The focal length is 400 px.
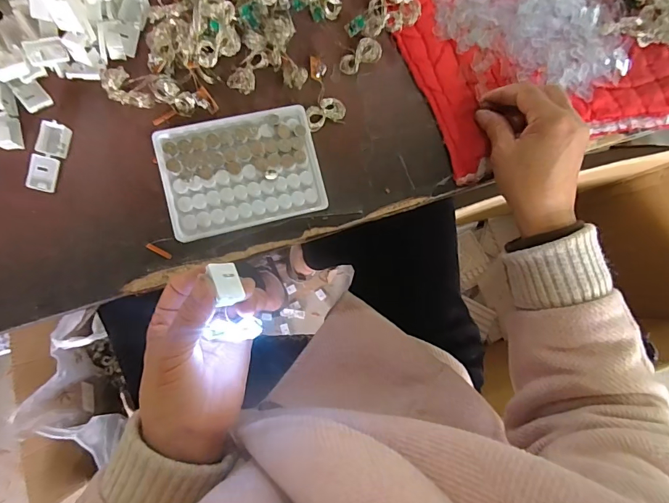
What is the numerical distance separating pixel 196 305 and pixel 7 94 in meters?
0.256

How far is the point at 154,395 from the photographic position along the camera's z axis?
256 mm

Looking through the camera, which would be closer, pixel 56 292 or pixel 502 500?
pixel 502 500

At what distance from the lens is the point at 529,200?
32.8 centimetres

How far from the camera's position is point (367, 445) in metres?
0.231

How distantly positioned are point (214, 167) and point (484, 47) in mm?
281

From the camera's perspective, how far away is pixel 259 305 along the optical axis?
823 millimetres

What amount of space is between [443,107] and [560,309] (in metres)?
0.208

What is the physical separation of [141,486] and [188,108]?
0.952 feet

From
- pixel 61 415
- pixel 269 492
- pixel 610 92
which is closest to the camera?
pixel 269 492

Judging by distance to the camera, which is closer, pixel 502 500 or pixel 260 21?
pixel 502 500

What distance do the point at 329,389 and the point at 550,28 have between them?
0.417m

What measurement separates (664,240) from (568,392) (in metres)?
0.613

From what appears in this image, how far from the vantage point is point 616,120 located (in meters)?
0.400

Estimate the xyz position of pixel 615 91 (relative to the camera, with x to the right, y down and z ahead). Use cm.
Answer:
(28.4, -16.2, 40.5)

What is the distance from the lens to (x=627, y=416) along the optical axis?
30.6cm

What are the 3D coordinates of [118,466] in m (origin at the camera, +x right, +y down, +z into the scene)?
(-0.142, 0.142, 0.266)

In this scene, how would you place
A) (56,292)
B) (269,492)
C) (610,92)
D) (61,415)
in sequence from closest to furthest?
(269,492) → (56,292) → (610,92) → (61,415)

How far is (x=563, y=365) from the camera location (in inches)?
12.65

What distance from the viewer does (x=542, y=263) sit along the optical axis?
1.060 ft

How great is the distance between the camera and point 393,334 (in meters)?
0.435

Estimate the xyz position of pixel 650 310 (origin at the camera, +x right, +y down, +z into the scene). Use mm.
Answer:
(640, 119, 808)

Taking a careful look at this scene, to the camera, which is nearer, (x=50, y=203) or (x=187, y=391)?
(x=187, y=391)
